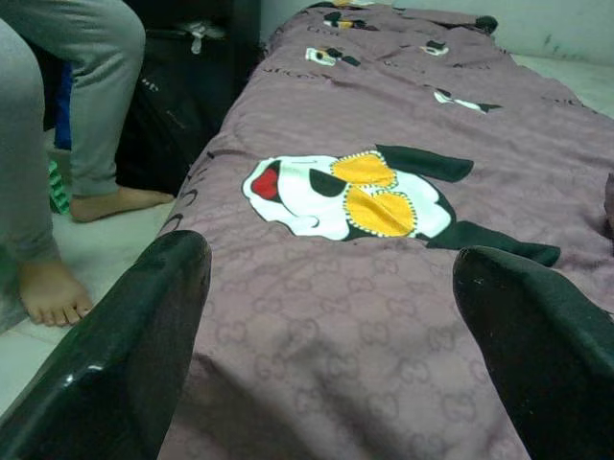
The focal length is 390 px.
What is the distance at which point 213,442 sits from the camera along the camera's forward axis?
0.674 ft

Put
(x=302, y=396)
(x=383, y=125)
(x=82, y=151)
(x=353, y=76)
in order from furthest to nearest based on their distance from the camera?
(x=82, y=151), (x=353, y=76), (x=383, y=125), (x=302, y=396)

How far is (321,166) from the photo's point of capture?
1.328 ft

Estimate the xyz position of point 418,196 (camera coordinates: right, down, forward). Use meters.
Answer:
(0.103, -0.031, 0.364)

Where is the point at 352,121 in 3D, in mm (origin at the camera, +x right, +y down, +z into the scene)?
(61, -148, 532)

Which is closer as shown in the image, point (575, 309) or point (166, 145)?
point (575, 309)

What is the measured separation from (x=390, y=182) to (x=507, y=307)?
315 mm

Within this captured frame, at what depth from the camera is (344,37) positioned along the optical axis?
1030 mm

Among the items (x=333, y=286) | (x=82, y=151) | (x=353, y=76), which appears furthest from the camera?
(x=82, y=151)

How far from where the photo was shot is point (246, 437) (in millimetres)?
202

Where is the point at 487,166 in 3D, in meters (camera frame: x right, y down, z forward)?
(0.200, -0.071, 0.434)

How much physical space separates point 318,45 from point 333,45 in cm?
4.0

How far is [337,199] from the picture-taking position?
1.151 feet

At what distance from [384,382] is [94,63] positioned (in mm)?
916

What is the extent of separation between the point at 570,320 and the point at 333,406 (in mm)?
148

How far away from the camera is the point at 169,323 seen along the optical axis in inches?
2.87

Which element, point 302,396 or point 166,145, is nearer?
point 302,396

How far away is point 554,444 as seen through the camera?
65 mm

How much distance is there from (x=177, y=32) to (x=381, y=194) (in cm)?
95.7

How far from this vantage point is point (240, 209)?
1.110 ft

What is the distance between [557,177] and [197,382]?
424 millimetres

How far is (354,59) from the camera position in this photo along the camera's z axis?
870 mm

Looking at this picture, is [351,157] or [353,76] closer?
[351,157]
